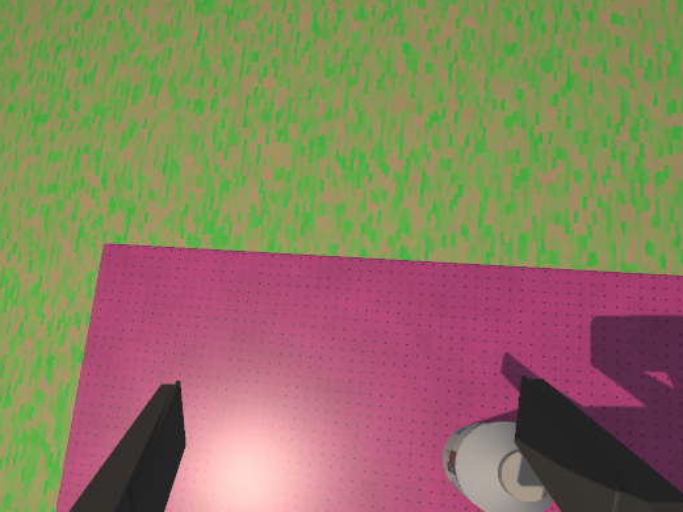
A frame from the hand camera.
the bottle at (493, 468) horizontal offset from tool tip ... right 12 centimeters
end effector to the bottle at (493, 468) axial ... 23 centimeters
